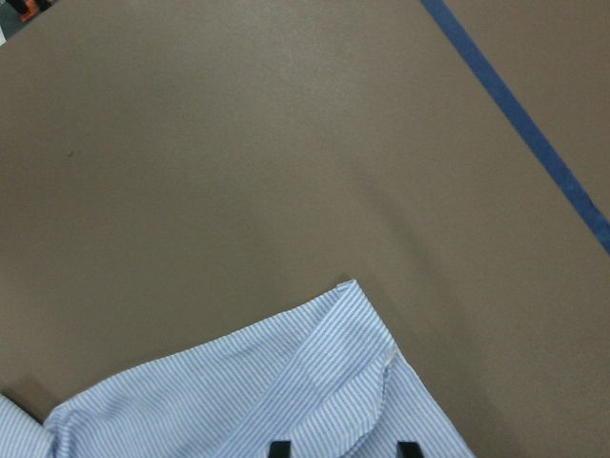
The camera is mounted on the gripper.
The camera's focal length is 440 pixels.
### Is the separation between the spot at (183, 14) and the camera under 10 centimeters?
No.

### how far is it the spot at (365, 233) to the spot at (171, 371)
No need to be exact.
13 centimeters.

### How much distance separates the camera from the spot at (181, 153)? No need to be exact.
25 centimeters.

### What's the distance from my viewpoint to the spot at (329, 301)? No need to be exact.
23 centimeters.

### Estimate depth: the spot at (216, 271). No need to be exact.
24 centimeters.

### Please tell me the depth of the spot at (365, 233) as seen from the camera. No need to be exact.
24 centimeters.

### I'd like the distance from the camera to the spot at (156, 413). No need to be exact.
24 centimeters.

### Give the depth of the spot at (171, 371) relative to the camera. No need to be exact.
24 centimeters.

